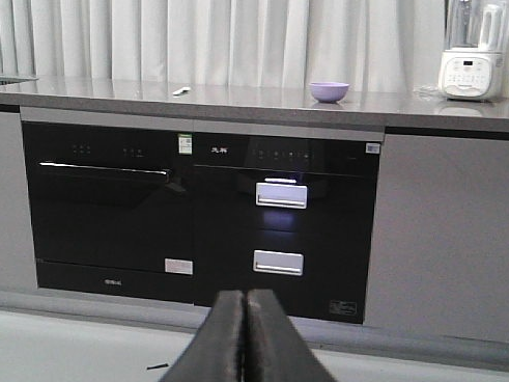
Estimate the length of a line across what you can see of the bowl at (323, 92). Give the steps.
True size ≈ 11.1 cm
Opposite edges: (311, 92), (346, 92)
Apparent size = 346 - 311 = 35 px
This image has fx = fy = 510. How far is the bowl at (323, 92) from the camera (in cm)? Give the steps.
Distance from the camera = focal length · true size / apparent size = 510 · 11.1 / 35 = 161.7 cm
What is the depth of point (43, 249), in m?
1.829
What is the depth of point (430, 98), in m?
1.828
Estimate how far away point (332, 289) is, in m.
1.688
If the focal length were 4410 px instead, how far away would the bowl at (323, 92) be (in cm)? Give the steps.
Distance from the camera = focal length · true size / apparent size = 4410 · 11.1 / 35 = 1398.6 cm
